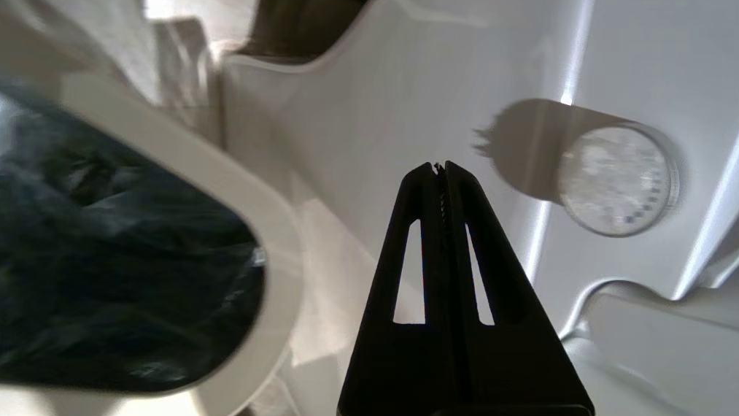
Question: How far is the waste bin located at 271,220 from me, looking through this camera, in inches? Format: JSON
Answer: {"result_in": 11.4}

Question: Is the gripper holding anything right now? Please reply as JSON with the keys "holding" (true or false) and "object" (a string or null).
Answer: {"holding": false, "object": null}

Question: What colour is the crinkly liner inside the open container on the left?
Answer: Black

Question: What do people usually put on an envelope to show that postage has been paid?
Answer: A postage stamp

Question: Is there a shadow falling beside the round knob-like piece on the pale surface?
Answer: Yes, a dark shadow stretches out to the left of it.

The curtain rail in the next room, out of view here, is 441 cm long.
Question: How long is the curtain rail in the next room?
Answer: 441 cm

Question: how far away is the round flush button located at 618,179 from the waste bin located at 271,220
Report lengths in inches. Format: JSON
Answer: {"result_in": 7.5}

